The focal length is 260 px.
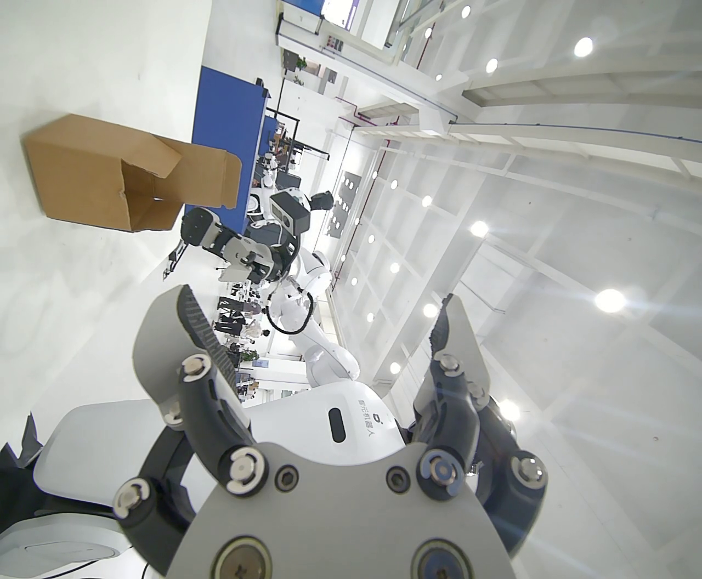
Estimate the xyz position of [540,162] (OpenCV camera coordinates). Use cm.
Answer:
(327.7, -221.1, 414.1)

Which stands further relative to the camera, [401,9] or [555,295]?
[401,9]

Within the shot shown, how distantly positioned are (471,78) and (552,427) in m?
6.199

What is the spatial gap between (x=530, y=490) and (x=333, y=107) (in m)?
9.326

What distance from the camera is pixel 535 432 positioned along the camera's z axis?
11.720 ft

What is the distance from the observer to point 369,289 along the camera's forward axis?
25.817 ft

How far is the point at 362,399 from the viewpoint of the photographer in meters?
0.530

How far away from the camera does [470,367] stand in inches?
3.51

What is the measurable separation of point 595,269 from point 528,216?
1348 mm

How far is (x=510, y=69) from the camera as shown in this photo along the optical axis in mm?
4069

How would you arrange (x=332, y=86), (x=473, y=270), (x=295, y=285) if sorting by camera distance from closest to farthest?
1. (x=295, y=285)
2. (x=473, y=270)
3. (x=332, y=86)

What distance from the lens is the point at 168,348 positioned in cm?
8.0

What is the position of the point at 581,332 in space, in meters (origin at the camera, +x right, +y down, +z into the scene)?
(3.192, 0.479, 3.335)

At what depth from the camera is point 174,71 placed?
444 mm

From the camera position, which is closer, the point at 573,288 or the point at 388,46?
the point at 573,288

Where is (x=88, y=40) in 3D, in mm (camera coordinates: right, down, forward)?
(-266, -268, 235)

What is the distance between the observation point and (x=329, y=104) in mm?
7449

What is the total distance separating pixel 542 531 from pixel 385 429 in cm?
468.8

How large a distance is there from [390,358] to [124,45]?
6624mm

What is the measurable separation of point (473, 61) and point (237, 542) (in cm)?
717.2

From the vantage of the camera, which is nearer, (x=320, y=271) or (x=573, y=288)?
(x=320, y=271)

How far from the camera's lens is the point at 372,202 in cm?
873.1

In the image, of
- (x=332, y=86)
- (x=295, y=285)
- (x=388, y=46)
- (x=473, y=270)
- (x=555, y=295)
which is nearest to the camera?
(x=295, y=285)
